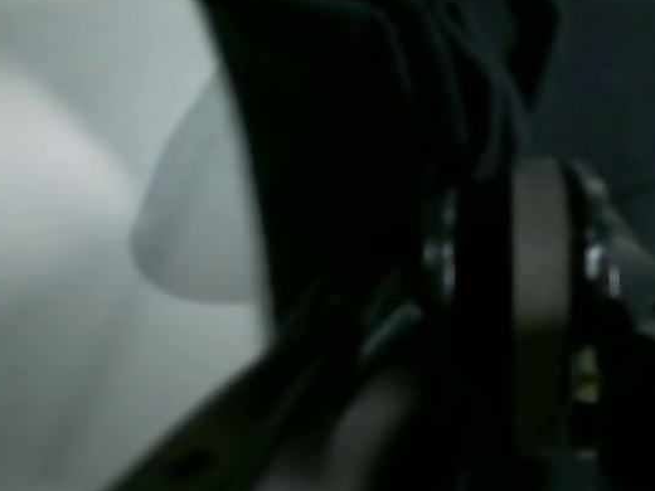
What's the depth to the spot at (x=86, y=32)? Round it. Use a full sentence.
The distance from the camera to the spot at (x=86, y=32) comes out to 24 centimeters.

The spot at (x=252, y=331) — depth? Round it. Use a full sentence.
The spot at (x=252, y=331) sits 21 centimeters from the camera.

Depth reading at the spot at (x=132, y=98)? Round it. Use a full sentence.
The camera sees the spot at (x=132, y=98) at a depth of 23 centimeters.

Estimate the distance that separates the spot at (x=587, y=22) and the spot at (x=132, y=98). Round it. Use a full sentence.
A string stretched from the spot at (x=587, y=22) to the spot at (x=132, y=98) would measure 15 centimeters.

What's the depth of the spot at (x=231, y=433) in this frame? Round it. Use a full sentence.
The depth of the spot at (x=231, y=433) is 7 centimeters.

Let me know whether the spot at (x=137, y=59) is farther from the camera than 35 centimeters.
Nope.

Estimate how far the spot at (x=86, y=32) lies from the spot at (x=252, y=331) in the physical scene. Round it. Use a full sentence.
The spot at (x=252, y=331) and the spot at (x=86, y=32) sit about 11 centimeters from each other.

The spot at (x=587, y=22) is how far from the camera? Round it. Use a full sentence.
The spot at (x=587, y=22) appears at a camera distance of 20 centimeters.

